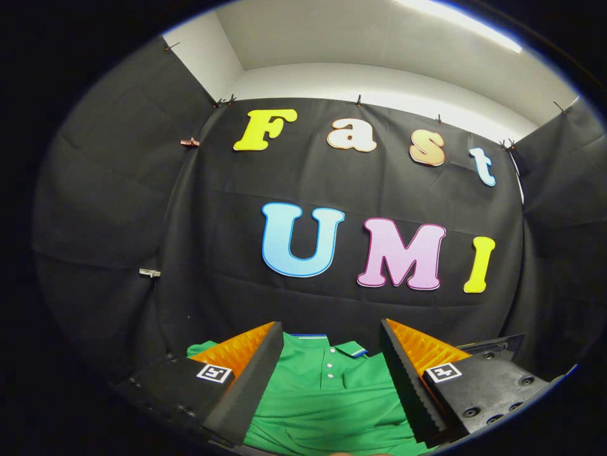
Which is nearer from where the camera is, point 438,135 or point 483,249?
point 483,249

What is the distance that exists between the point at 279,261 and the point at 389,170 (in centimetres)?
65.6

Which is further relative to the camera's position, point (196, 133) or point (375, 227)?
point (196, 133)

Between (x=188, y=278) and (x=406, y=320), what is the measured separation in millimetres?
966

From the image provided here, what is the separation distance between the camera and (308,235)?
31.74 inches

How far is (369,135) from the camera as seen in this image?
0.88m

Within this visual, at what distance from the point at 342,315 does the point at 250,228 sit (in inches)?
21.18

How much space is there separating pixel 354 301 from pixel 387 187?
1.834 feet

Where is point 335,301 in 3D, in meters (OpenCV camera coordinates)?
(0.117, 0.327, 0.748)

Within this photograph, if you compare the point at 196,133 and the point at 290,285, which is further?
the point at 196,133

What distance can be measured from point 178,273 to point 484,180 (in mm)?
1635

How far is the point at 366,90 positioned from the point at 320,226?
3.371 ft

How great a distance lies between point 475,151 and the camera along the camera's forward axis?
816 mm

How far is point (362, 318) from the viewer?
2.374 feet

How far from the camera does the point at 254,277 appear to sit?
0.79 m

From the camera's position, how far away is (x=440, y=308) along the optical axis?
0.69 metres

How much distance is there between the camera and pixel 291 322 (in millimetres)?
742

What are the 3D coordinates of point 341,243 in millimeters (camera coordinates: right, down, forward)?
(148, 69, 795)

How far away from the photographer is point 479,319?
2.097ft

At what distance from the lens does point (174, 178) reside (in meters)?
0.87

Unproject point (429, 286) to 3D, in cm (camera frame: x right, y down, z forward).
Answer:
(51.6, 28.0, 71.6)
